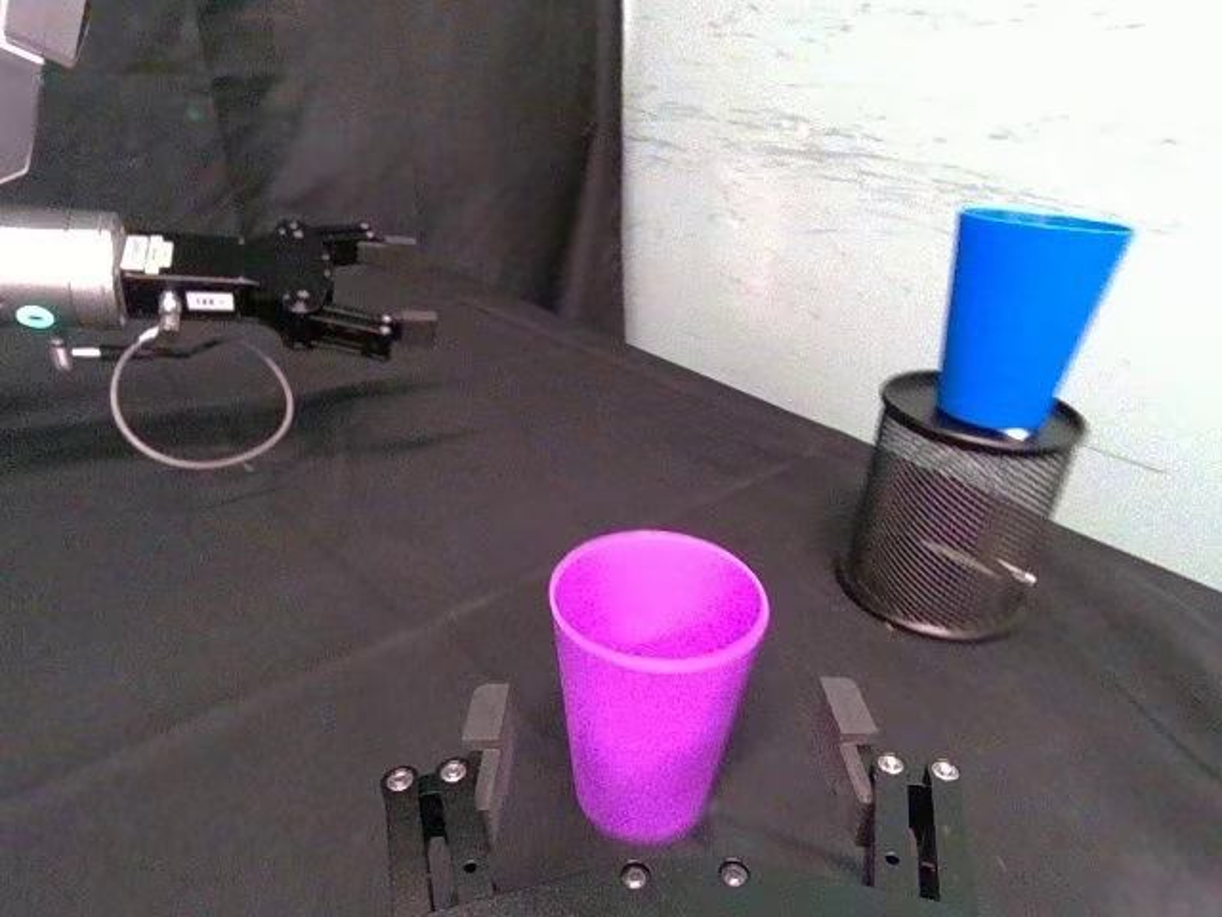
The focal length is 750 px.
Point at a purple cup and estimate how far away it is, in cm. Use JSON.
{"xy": [655, 690], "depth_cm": 19.0}
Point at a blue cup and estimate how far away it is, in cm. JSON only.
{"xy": [1024, 321], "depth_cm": 28.6}
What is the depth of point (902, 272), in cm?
76.0
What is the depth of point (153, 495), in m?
0.405
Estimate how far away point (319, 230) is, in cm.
43.7
